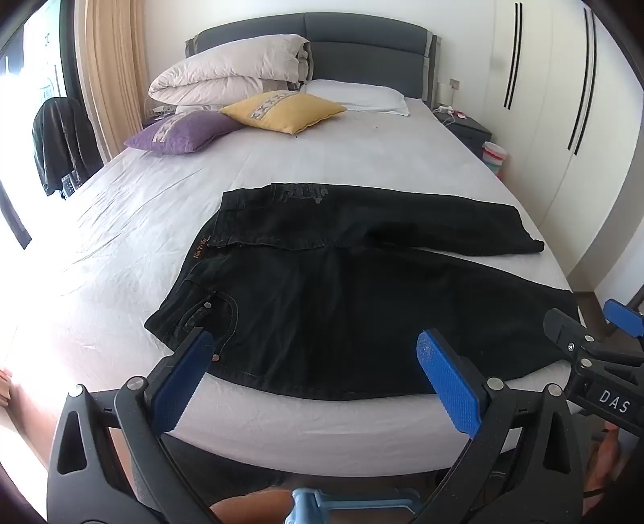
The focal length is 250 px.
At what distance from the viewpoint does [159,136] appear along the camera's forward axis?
34.02 inches

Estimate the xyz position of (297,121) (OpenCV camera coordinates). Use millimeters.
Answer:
(-87, -585, 952)

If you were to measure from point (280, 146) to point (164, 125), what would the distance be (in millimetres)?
589

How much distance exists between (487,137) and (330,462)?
238.7 cm

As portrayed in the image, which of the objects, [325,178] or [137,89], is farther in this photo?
[137,89]

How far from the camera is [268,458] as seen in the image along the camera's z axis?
0.817 feet

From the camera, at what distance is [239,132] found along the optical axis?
1037mm

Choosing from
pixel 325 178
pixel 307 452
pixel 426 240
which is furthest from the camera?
pixel 325 178

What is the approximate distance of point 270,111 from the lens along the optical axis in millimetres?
958

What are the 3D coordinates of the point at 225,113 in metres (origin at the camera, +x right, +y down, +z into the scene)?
(-0.463, -0.729, 1.041)

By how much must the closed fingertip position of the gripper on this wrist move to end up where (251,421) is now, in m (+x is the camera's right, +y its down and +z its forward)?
(-0.085, 0.172, 0.134)

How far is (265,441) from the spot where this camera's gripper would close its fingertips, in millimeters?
241

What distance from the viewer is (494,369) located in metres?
0.311

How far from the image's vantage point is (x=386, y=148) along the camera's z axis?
0.904m

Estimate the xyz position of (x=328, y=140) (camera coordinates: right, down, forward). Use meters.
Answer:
(0.042, -0.485, 0.938)

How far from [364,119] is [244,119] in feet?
2.044

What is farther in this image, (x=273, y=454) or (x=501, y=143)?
(x=501, y=143)

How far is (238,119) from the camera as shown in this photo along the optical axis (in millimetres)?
1029

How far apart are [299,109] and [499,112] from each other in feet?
5.968

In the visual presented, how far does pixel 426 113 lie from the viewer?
145.5 centimetres

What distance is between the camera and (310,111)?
3.245ft

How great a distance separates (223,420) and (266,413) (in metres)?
0.061

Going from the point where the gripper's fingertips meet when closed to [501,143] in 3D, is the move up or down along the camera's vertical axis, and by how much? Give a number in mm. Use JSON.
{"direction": "up", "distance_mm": 1019}

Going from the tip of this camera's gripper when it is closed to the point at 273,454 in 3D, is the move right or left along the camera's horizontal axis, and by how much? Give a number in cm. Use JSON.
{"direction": "left", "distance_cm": 5.7}

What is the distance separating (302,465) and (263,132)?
115.5cm

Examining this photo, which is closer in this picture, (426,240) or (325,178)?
(426,240)

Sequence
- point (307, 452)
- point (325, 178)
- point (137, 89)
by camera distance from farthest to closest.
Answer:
point (137, 89), point (325, 178), point (307, 452)
